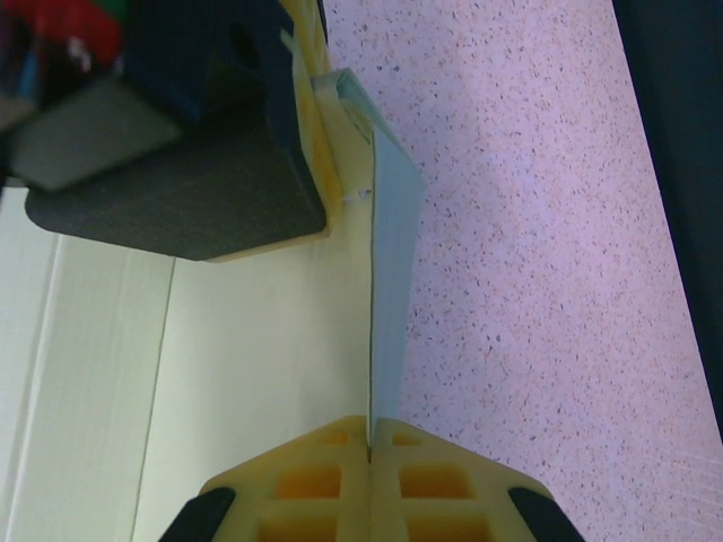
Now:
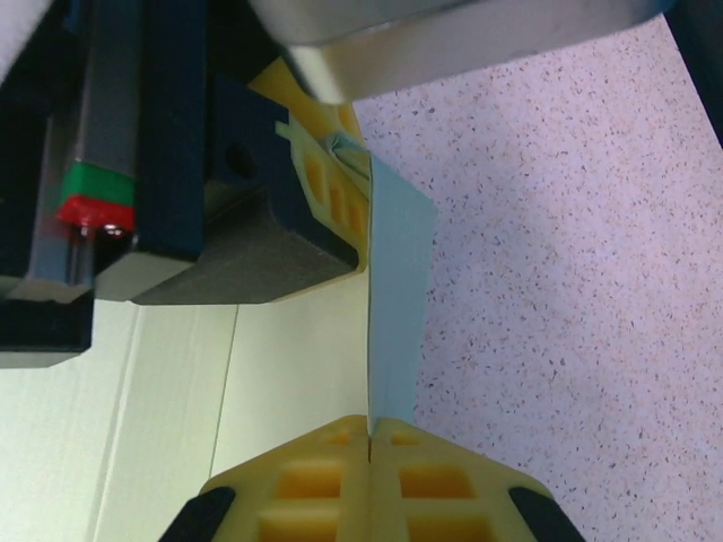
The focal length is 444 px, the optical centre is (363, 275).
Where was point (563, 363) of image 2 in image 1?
[498, 339]
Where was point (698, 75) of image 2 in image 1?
[637, 78]
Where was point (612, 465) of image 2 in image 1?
[532, 438]
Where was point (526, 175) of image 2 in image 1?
[482, 150]
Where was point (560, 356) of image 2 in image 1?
[497, 332]
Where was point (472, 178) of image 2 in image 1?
[430, 146]
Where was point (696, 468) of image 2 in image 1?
[600, 441]
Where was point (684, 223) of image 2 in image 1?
[613, 216]
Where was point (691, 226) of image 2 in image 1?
[619, 220]
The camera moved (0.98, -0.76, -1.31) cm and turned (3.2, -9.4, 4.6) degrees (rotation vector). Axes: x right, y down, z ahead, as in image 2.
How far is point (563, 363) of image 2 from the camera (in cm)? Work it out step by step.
Match in image 1: (498, 339)
Lens distortion: small
With the camera's turn undone = (498, 339) rotated by (-3.2, 9.4, -4.6) degrees = (591, 355)
Shift in x = 591 - 563 = 28 px
Pixels from centre = 591 - 363 = 228 px
Depth = (focal length * move right - pixels from centre * move ahead) / shift = (444 * 0.98 - 228 * (-1.31)) / 28 = (435.12 - (-298.68)) / 28 = 733.8 / 28 = 26.2 cm
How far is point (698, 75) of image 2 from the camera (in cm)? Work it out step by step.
Match in image 1: (637, 78)
Lens distortion: small
With the camera's turn undone = (637, 78) rotated by (-3.2, 9.4, -4.6) degrees = (722, 59)
Shift in x = 722 - 698 = 24 px
Pixels from centre = 722 - 363 = 359 px
Depth = (focal length * move right - pixels from centre * move ahead) / shift = (444 * 0.98 - 359 * (-1.31)) / 24 = (435.12 - (-470.29)) / 24 = 905.41 / 24 = 37.7 cm
